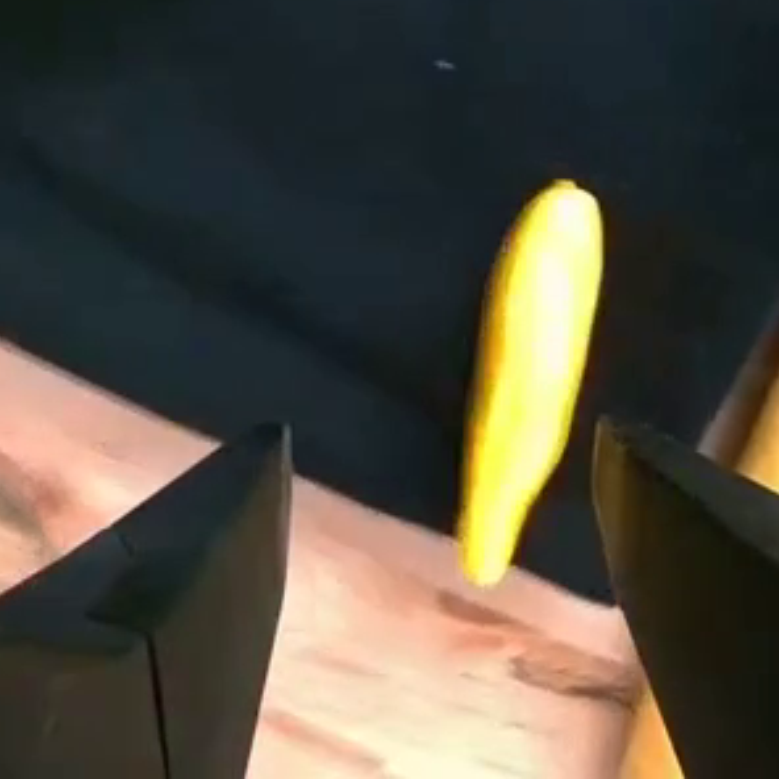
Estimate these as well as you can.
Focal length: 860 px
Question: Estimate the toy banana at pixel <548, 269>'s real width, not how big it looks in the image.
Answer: 17 mm

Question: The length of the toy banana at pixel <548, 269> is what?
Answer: 67 mm

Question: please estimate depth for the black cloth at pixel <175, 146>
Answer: 149 mm

